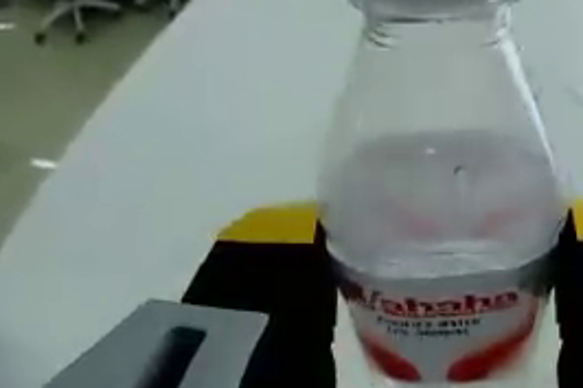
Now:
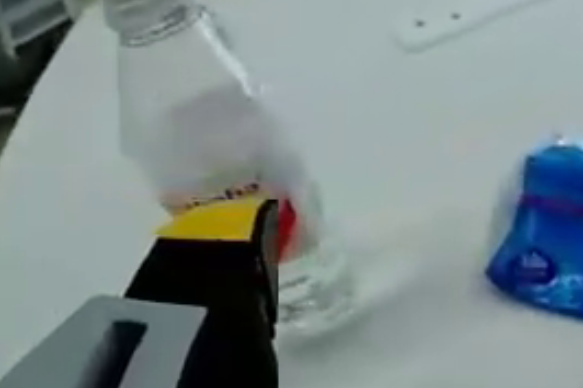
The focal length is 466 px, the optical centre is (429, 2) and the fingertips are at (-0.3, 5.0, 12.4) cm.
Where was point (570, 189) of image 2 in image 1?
out of view
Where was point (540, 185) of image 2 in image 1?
out of view
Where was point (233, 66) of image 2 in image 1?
[535, 115]
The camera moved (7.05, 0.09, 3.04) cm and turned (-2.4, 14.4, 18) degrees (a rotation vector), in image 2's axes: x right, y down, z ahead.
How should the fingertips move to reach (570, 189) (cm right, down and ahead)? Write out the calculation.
Match in image 1: out of view, so can't triangulate
Estimated depth ≈ 19.1 cm
Right of the camera ≈ 6.4 cm
Down from the camera ≈ 8.4 cm
Offset = (right, down, depth) - fingertips = (6.4, 8.4, 19.1) - (-0.3, 5.0, 12.4) = (6.7, 3.4, 6.7) cm
Between the fingers? no
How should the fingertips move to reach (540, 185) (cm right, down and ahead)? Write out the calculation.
Match in image 1: out of view, so can't triangulate
Estimated depth ≈ 19.4 cm
Right of the camera ≈ 5.0 cm
Down from the camera ≈ 8.2 cm
Offset = (right, down, depth) - fingertips = (5.0, 8.2, 19.4) - (-0.3, 5.0, 12.4) = (5.3, 3.2, 7.0) cm
Between the fingers? no
